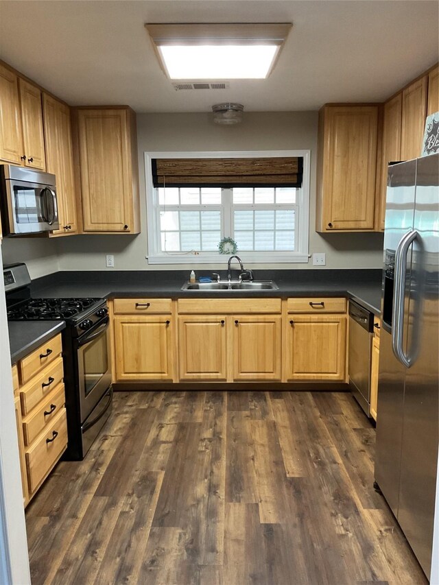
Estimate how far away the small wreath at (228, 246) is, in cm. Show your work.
Edges: (218, 246), (237, 246)
Physical span ≈ 18.1 cm
Span in pixels = 237 - 218 = 19 px
Focal length ≈ 450 px
Distance = focal length · physical span / span in pixels = 450 · 18.1 / 19 = 428.7 cm
